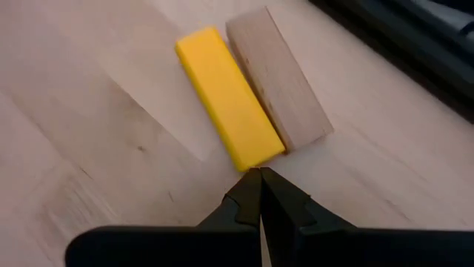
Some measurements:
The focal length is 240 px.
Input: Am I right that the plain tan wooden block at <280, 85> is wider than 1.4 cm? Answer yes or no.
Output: yes
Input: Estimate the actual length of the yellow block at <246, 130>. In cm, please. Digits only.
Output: 7.5
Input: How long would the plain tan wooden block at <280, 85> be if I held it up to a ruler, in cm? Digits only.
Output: 7.6
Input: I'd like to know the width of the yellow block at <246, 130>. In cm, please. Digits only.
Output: 2.4
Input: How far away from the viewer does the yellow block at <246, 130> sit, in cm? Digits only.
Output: 11.6
